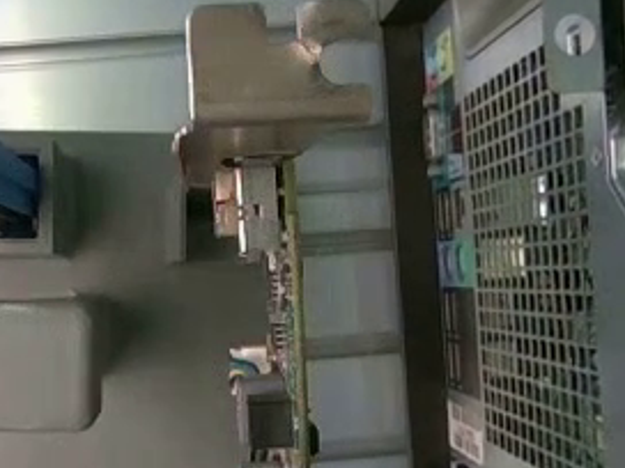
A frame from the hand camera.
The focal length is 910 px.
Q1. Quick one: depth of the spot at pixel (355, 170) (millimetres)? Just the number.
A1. 353

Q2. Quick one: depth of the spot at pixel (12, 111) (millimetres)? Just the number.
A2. 339

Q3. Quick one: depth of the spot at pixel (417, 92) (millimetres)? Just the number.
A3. 338

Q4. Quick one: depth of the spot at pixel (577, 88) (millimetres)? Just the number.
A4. 204

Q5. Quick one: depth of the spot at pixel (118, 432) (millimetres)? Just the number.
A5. 332

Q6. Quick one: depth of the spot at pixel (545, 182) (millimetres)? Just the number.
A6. 239

